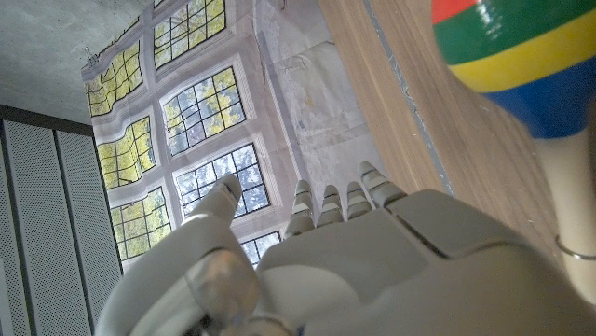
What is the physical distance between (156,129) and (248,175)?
0.365 meters

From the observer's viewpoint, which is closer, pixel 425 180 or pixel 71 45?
pixel 425 180

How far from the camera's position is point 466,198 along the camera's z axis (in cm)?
22.3

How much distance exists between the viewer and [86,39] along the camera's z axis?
2.986ft

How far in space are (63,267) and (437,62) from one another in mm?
1516

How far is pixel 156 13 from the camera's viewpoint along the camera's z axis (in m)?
0.729

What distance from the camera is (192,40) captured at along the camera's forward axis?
66.2 centimetres

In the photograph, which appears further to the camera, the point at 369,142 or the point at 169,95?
the point at 169,95

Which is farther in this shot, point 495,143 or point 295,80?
point 295,80

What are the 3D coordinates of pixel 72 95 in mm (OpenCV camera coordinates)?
(-1208, -390, 1132)

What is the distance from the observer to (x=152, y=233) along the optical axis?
2.233ft

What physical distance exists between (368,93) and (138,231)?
0.794 m

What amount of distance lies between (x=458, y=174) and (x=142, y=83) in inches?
35.28

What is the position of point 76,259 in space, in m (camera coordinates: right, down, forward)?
(-1.057, 0.387, 1.012)

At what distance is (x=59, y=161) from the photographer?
3.647 ft

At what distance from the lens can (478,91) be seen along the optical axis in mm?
94

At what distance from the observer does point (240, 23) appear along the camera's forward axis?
61.6 centimetres

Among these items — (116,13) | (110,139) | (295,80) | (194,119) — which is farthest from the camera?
(116,13)

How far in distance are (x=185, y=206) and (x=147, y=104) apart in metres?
0.359

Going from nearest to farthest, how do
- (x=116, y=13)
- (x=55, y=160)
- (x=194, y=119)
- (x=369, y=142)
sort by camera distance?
(x=369, y=142) → (x=194, y=119) → (x=116, y=13) → (x=55, y=160)

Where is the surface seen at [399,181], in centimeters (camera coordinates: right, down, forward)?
(21.9, 1.5, 43.0)

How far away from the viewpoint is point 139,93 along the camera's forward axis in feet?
2.341

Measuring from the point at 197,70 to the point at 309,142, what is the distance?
0.413 meters
